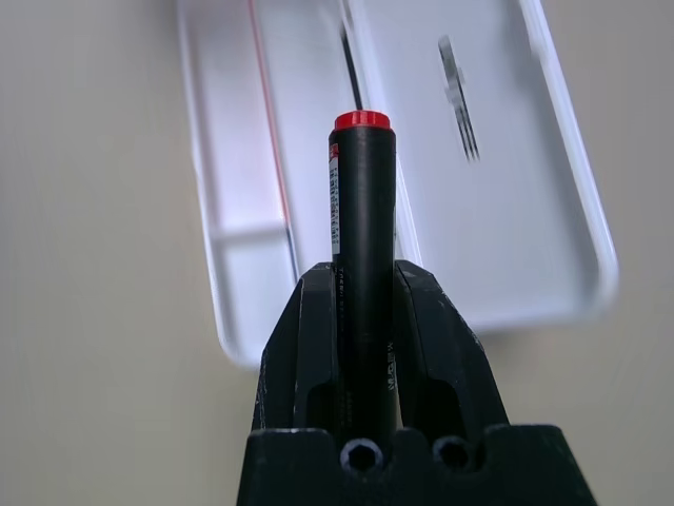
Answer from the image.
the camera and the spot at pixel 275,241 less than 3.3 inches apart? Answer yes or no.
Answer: No
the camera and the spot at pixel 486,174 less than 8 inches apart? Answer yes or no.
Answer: Yes
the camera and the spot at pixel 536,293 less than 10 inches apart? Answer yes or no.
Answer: Yes
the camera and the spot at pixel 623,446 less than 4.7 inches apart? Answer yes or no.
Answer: No
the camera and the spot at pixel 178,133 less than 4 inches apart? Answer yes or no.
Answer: No
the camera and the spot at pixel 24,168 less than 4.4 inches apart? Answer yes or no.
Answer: No
